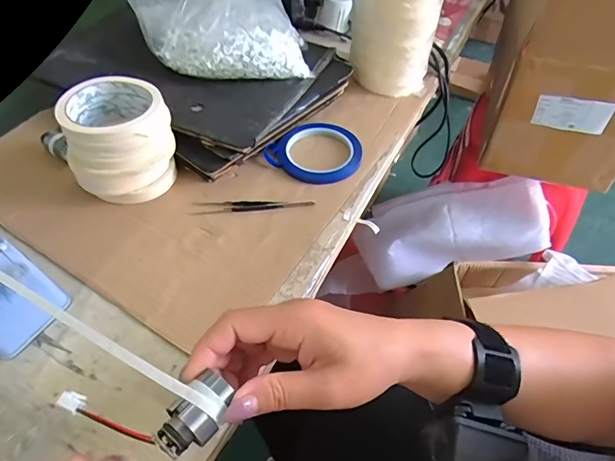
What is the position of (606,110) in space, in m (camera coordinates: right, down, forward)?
(0.474, -0.191, 0.676)

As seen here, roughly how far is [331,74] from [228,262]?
0.300 metres

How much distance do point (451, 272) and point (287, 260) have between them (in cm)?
59.2

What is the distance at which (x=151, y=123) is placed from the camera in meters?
0.421

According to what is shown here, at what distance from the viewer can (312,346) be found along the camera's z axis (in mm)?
242

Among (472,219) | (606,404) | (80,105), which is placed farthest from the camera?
(472,219)

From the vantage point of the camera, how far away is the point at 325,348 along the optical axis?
24.1cm

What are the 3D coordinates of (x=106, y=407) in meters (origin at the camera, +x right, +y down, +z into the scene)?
(-0.159, 0.140, 0.337)

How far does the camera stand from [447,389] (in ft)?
0.921

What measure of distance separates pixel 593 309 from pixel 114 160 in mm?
830

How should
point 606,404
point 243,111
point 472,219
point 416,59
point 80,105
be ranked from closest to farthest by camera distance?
point 606,404, point 80,105, point 243,111, point 416,59, point 472,219

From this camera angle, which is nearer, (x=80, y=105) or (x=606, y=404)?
(x=606, y=404)

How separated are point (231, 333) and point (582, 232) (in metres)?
1.484

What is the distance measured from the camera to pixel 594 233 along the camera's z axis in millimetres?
1376

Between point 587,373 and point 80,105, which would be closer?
point 587,373

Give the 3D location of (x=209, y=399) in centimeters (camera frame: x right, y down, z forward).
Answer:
(-5.2, 8.9, 22.4)

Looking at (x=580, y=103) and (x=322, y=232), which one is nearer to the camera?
(x=322, y=232)

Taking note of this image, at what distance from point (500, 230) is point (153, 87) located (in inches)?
30.67

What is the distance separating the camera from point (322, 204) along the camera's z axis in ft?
1.532

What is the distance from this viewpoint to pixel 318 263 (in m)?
0.431

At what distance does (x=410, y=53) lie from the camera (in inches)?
21.52

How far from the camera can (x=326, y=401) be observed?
237 mm

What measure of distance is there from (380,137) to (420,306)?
525 millimetres
